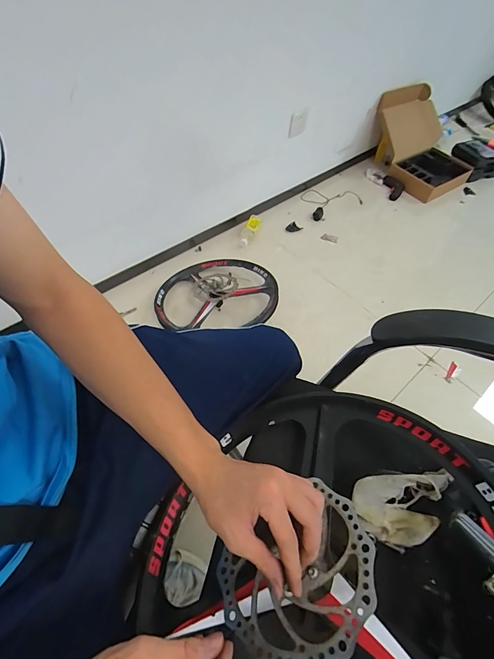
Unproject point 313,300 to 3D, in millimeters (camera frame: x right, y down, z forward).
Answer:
(260, -113, 1339)

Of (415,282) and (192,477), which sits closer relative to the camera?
(192,477)

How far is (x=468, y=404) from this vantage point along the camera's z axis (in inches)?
43.10

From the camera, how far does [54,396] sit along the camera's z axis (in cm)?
39.5

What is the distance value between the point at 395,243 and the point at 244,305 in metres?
0.762

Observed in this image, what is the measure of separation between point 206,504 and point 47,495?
17.9 cm

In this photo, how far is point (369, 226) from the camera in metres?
1.589

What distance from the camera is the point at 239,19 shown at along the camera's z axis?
45.1 centimetres

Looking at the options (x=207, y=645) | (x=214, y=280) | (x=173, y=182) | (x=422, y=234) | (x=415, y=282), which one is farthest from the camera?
(x=422, y=234)

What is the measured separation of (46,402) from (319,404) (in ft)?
1.120

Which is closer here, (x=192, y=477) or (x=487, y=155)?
(x=192, y=477)

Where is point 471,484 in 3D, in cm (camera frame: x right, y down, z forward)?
(22.6, 15.6, 34.3)

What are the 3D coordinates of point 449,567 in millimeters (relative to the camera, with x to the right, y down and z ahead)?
(246, 289, 414)

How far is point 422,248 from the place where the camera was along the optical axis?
1.460 m

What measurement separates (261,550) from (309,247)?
1.315 m

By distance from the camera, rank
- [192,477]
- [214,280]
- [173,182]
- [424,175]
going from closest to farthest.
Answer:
[192,477] < [173,182] < [214,280] < [424,175]

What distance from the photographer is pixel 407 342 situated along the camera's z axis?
1.301 ft

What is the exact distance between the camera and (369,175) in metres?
1.852

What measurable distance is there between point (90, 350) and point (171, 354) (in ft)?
0.600

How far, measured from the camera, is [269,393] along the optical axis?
51.1 cm

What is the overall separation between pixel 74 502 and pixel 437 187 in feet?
6.673

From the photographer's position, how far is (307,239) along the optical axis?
4.900ft

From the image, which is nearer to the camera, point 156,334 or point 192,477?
point 192,477
